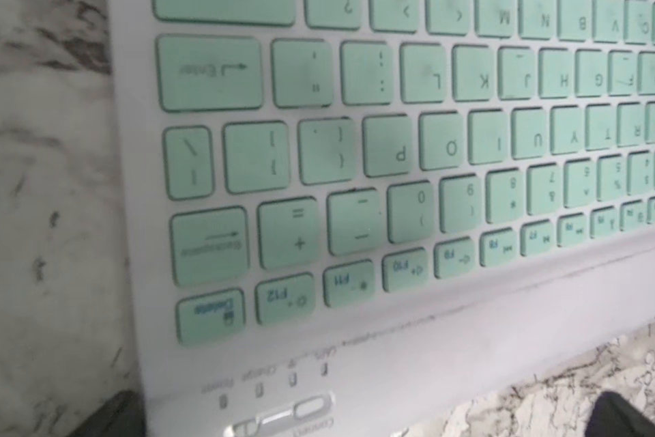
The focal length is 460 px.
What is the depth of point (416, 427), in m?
0.133
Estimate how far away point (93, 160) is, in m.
0.089
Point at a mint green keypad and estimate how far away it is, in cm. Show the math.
Pixel: (385, 132)
Edges: (386, 116), (390, 175)
Apparent size = sqrt((390 - 386)**2 + (175 - 116)**2) = 59 px
Physical size ~ 1.4 cm
Depth = focal length * physical size / apparent size = 460 * 1.4 / 59 = 10.9 cm
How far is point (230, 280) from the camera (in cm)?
10.1
